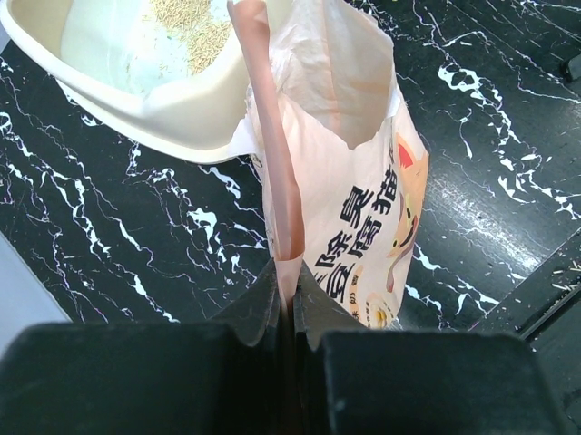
Question: Work out whether the spot at pixel (48,24) or the pink-orange litter bag located at (363,182) is the more distant one.
(A) the spot at pixel (48,24)
(B) the pink-orange litter bag located at (363,182)
Answer: A

Question: Which is closer to the camera if you compare the spot at pixel (555,54) and the box located at (163,122)?
(A) the spot at pixel (555,54)
(B) the box located at (163,122)
Answer: B

Question: How far from the camera would you say the spot at pixel (200,201) is?
(A) 11.5 cm
(B) 83.3 cm
(C) 43.0 cm
(D) 22.2 cm
Answer: C

Question: Which one is less deep in the scene, the spot at pixel (329,227) or the spot at pixel (487,201)?
(A) the spot at pixel (487,201)
(B) the spot at pixel (329,227)
Answer: B

Question: What's the depth of the spot at pixel (234,354) in this frame?
(A) 4.0 cm
(B) 17.3 cm
(C) 8.3 cm
Answer: A

Question: What's the camera depth reading for the spot at pixel (81,247)?
(A) 100.1 cm
(B) 47.5 cm
(C) 10.7 cm
(D) 22.5 cm
Answer: B

